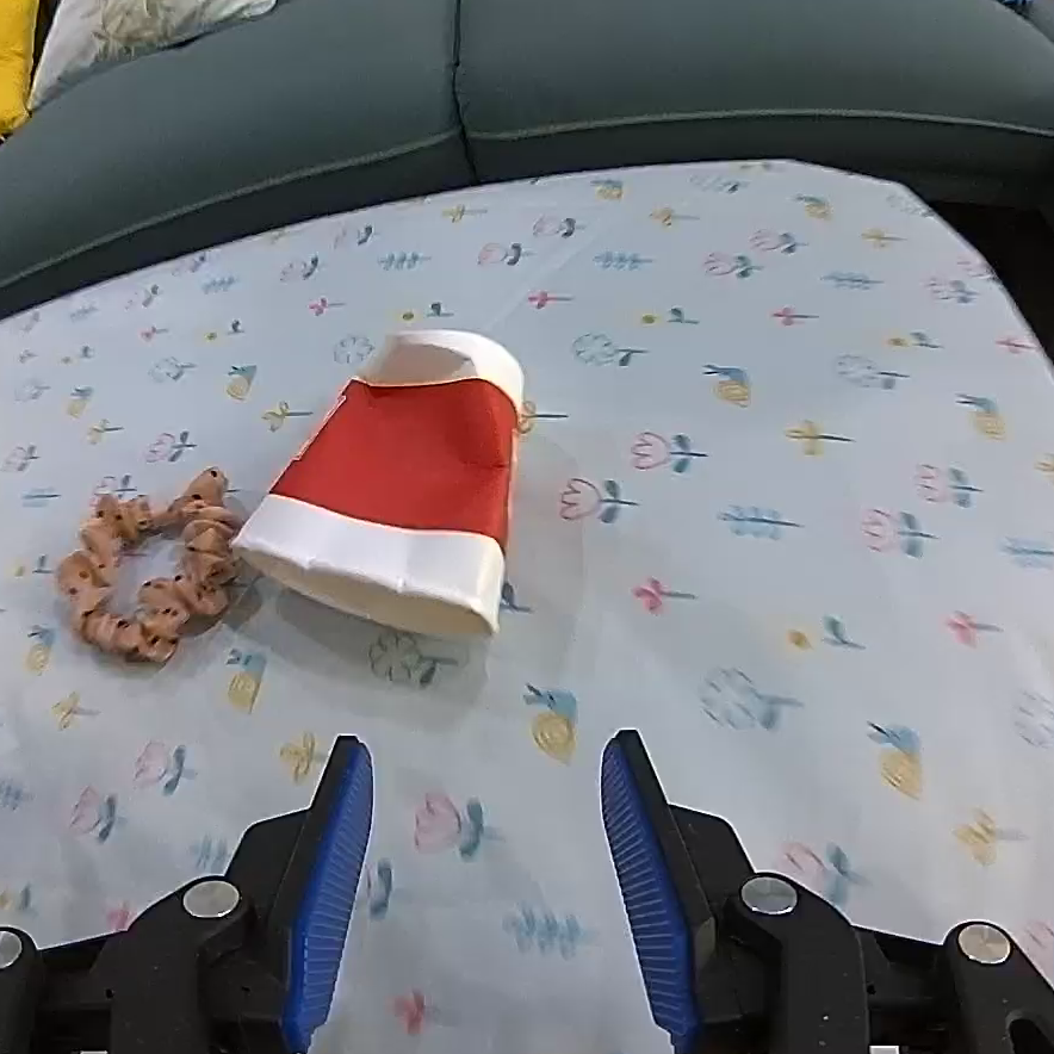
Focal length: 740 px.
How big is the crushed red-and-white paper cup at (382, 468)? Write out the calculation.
Real size ≈ 8.9 cm
Edge pixels: (360, 618), (403, 331)
Size in pixels = √((403 − 360)² + (618 − 331)²) = 290 px
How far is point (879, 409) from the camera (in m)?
0.229
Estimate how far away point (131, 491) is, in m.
0.277
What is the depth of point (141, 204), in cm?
65.0
